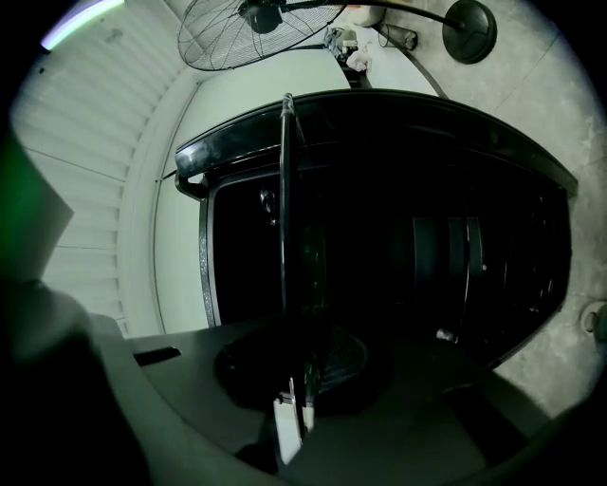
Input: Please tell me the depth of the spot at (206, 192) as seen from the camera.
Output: 185 millimeters
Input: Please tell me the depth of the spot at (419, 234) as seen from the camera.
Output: 377 millimeters
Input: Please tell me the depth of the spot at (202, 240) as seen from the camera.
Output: 182 millimeters
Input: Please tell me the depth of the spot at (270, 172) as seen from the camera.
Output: 168 millimeters
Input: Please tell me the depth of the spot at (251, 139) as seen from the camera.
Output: 124 millimeters
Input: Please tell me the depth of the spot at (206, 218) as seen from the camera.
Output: 182 millimeters
